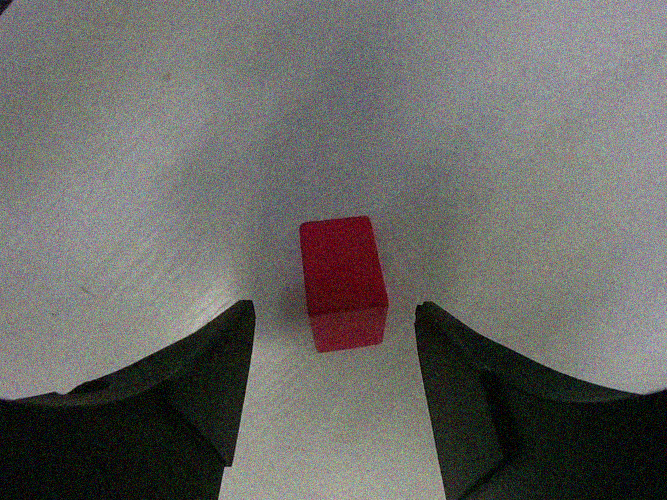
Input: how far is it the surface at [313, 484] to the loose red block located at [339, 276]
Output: 10.9 cm
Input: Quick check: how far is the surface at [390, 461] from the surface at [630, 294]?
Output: 13.6 cm
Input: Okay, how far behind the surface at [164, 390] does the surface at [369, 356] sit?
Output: 10.6 cm
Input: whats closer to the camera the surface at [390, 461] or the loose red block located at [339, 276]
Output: The loose red block located at [339, 276]
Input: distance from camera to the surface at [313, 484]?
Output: 19.4 cm
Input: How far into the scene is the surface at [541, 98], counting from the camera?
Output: 16.6 cm
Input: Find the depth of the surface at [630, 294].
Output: 18.6 cm
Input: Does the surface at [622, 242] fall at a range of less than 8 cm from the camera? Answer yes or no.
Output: No
